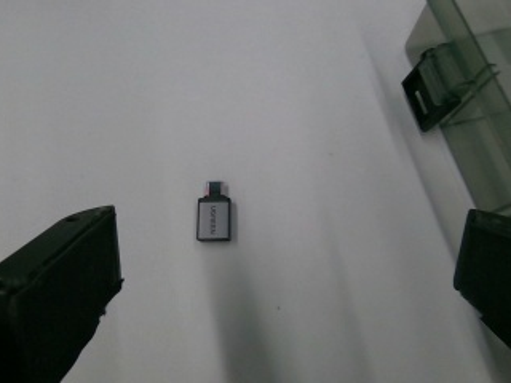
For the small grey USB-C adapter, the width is 14 millimeters.
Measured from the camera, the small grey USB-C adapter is 149 millimeters away.
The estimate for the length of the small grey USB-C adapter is 25 millimeters.
